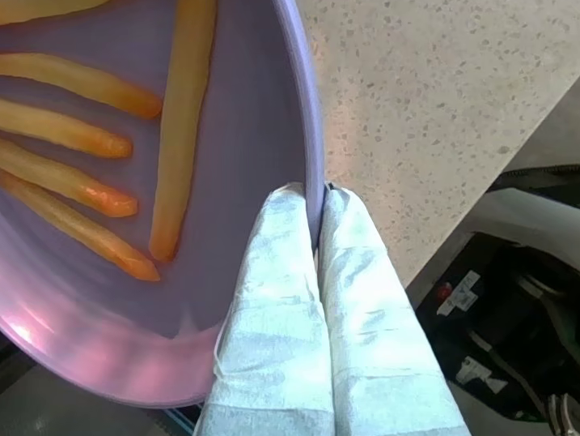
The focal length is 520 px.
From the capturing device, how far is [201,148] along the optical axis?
16.6 centimetres

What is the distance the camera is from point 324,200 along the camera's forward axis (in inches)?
4.77

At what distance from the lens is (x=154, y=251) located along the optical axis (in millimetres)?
184

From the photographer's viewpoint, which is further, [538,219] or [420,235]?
[538,219]

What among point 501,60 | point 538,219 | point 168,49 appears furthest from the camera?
point 538,219

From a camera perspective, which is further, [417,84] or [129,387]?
[417,84]

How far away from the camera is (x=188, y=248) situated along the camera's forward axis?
0.18m

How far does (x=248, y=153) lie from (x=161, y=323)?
0.08 m

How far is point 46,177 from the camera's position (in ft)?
0.64

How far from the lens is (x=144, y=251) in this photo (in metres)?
0.20

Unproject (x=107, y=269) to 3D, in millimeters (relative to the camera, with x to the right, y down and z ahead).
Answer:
(-74, 21, 205)

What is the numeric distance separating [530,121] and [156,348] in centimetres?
23.1

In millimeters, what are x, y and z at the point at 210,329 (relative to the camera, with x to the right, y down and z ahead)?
(-28, 39, 181)

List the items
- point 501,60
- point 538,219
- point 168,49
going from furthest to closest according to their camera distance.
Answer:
point 538,219 → point 501,60 → point 168,49

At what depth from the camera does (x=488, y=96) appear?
295 mm

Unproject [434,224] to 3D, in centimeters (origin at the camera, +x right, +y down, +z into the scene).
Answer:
(9.0, 0.4, 33.1)

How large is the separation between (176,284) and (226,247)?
33mm

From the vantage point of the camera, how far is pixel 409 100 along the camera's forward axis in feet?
1.02

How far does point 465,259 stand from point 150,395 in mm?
878

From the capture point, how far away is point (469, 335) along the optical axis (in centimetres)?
101.6

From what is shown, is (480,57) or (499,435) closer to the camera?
(480,57)

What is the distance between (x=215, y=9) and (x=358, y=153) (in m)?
0.20

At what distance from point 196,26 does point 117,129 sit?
0.198 ft
